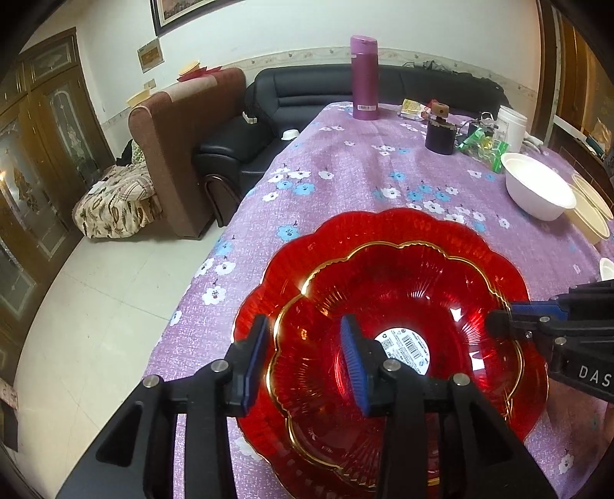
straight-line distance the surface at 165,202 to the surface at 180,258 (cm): 36
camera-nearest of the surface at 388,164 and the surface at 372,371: surface at 372,371
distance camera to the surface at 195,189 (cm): 123
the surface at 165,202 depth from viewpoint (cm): 117
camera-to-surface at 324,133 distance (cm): 40
